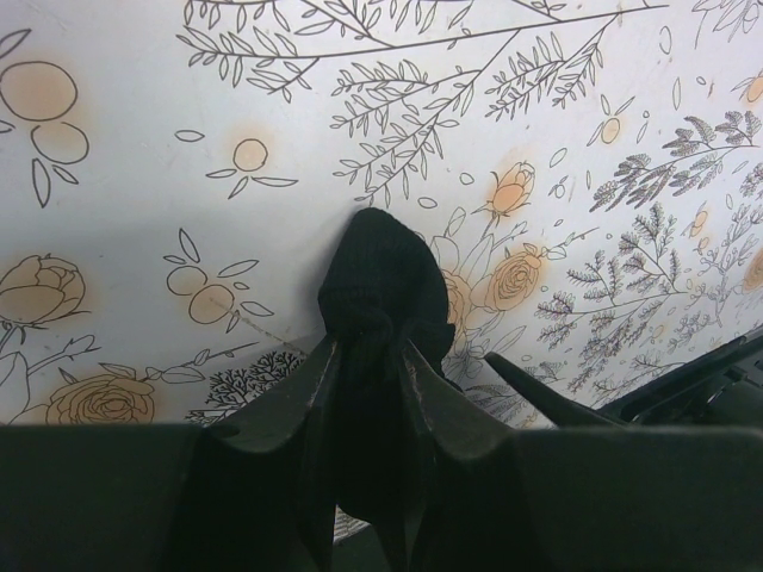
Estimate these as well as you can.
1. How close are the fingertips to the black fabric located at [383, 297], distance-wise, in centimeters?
2
